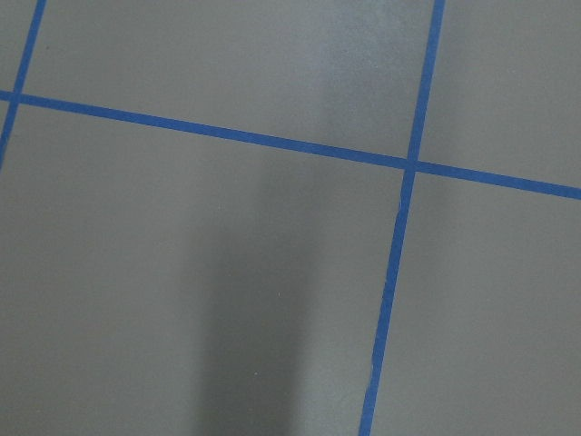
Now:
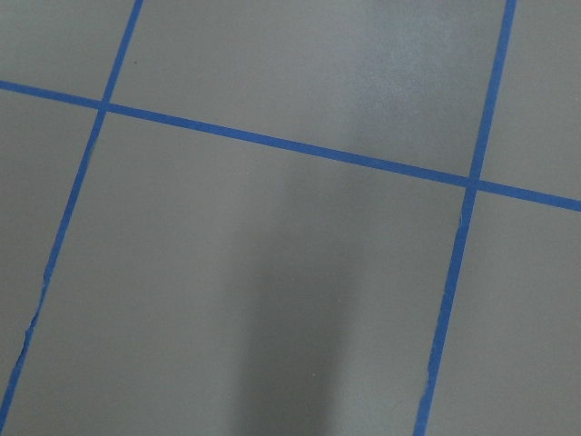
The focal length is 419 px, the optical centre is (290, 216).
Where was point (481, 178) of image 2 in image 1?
[419, 159]
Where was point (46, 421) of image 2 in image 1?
out of view
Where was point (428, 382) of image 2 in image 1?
[372, 373]
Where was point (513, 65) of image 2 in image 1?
[449, 38]
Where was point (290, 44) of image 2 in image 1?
[215, 22]
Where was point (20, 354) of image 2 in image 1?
out of view
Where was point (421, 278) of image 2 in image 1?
[362, 266]
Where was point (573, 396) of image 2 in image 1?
[517, 377]
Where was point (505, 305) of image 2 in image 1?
[447, 289]
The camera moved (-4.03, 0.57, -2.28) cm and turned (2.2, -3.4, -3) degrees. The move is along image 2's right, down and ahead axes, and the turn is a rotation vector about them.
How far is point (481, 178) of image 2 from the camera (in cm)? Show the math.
In image 1: (419, 159)
Lens distortion: small
With the camera's turn undone = (419, 159) rotated by (-2.2, 3.4, 3) degrees = (449, 182)
Disparity in x = 449 - 481 = -32 px
Pixels from centre = 449 - 290 = 159 px
Depth = (focal length · move right - pixels from centre · move ahead) / disparity = (419 · (-4.03) - 159 · (-2.28)) / (-32) = (-1688.57 - (-362.52)) / (-32) = -1326.05 / (-32) = 41.4 cm
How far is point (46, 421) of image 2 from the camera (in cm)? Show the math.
In image 1: out of view, so can't triangulate
Depth by eye ≈ 43.3 cm
